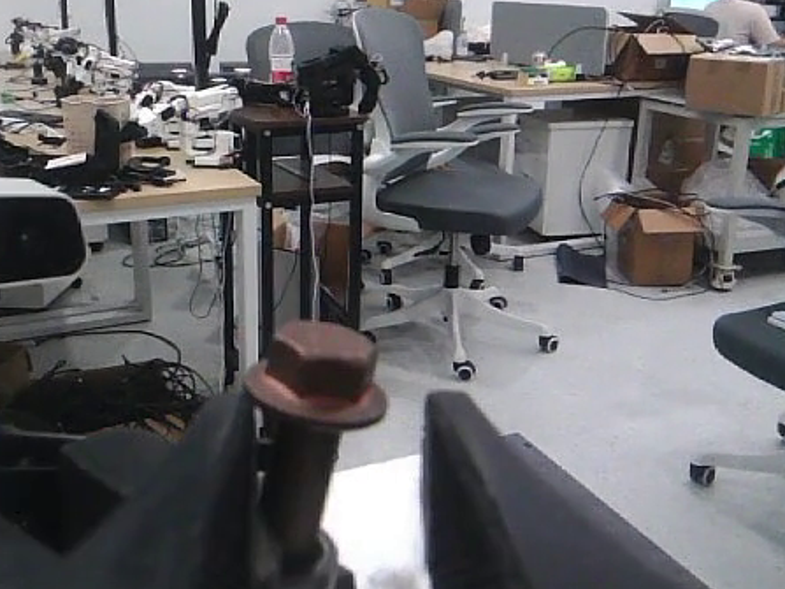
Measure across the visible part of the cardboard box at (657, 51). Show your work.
True span ≈ 18.9 cm
Edges: (657, 34), (657, 79)
Span in pixels = 79 - 34 = 45 px
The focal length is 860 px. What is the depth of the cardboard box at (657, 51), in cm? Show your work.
Depth = focal length * true span / span in pixels = 860 * 18.9 / 45 = 361.2 cm
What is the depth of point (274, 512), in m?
0.118
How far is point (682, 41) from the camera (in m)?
3.427
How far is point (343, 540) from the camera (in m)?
0.708
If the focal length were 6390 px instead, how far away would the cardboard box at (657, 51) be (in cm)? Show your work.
Depth = focal length * true span / span in pixels = 6390 * 18.9 / 45 = 2683.8 cm
